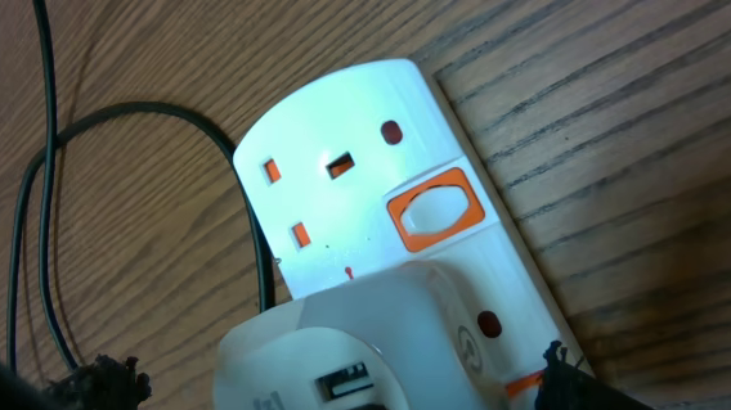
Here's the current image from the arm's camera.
In the gripper's frame, what's the up/down move from the current aim to the white adapter at pixel (413, 278)?
Move 1.0 in up.
Left or right: which way must the jaws travel to line up with the white adapter at pixel (413, 278)?
I'm going with right.
